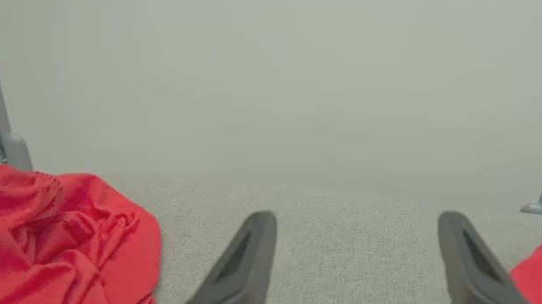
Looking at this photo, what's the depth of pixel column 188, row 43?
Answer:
About 739 mm.
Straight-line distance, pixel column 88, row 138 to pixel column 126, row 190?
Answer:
About 451 mm.
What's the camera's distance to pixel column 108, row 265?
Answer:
About 314 mm.
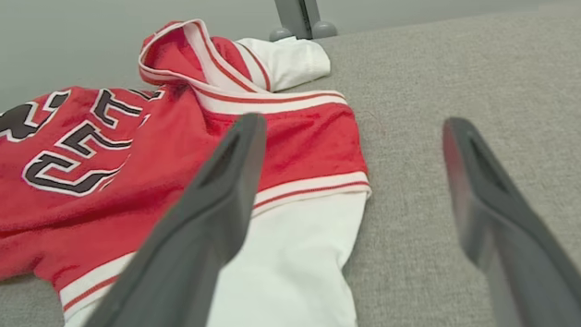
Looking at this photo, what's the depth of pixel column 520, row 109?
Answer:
About 266 mm.
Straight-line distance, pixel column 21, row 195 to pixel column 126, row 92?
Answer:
About 93 mm.
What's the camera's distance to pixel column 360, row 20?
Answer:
About 680 mm.
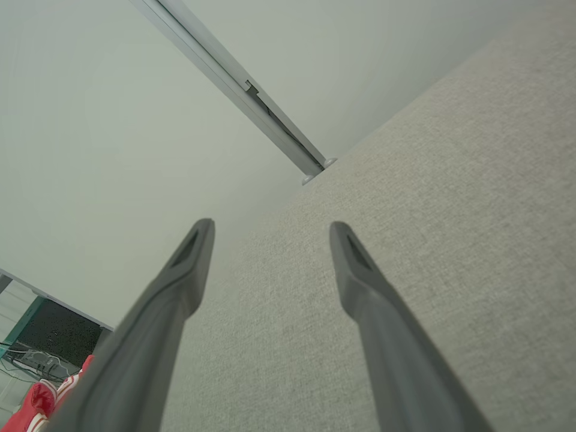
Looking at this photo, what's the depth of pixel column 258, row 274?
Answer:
About 335 mm.
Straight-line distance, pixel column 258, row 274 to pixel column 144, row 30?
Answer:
About 536 mm.
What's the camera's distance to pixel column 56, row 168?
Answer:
About 706 mm.
